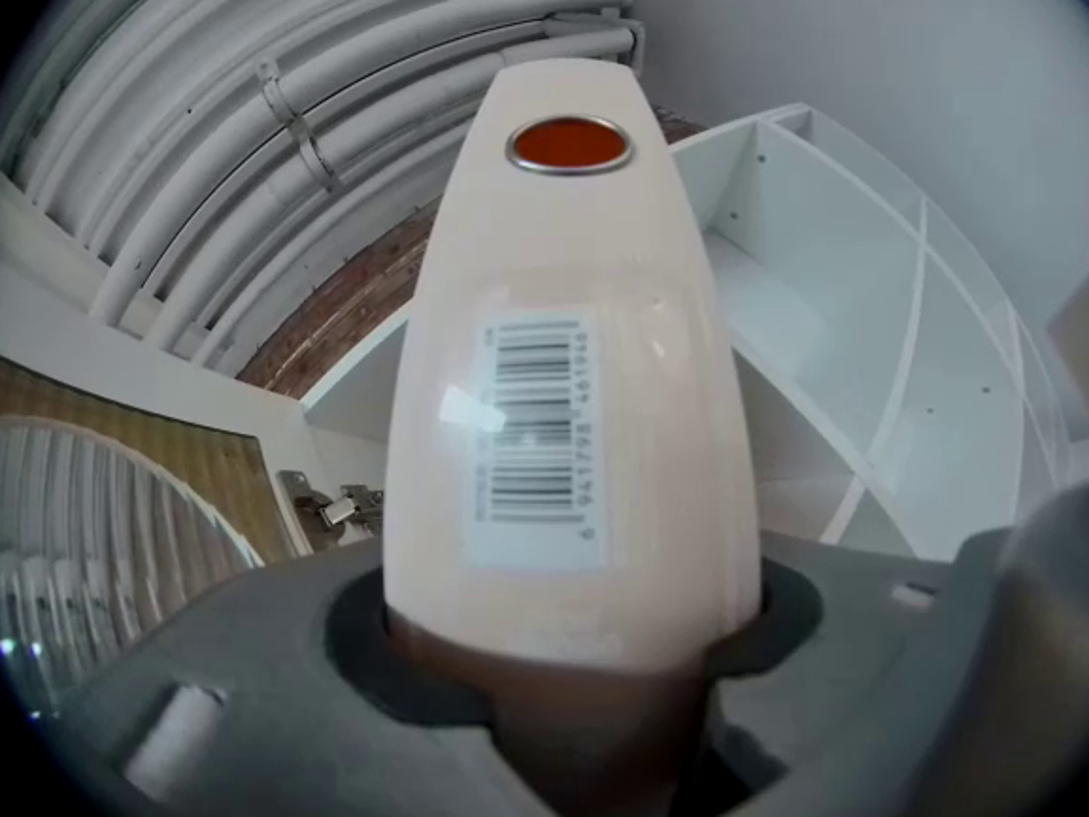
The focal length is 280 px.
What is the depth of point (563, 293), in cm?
8.3
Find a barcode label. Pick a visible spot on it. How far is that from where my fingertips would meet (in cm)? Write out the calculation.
Where the fingertips would meet: at (599, 512), depth ≈ 11.0 cm
Barcode label: at (538, 463), depth ≈ 6.9 cm
Ahead = object depth − fingertip depth = 6.9 − 11.0 = -4.1 cm
Right of the fingertips ≈ -1.8 cm
Down from the fingertips ≈ -3.3 cm
Total distance = √(ahead² + right² + down²) = √((-4.1)² + (-1.8)² + (-3.3)²) = 5.6 cm
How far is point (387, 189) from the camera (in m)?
0.555
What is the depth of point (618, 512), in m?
0.065
